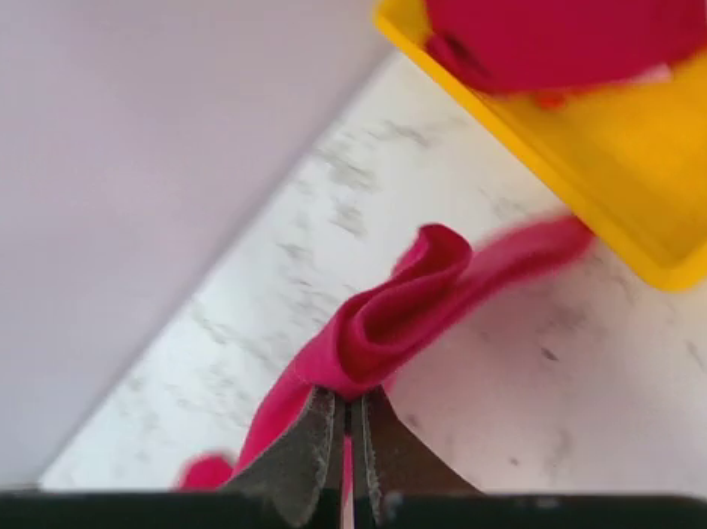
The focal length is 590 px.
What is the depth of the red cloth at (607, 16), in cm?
43.9
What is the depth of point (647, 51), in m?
0.374
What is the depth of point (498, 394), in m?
0.440
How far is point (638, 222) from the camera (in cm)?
39.3
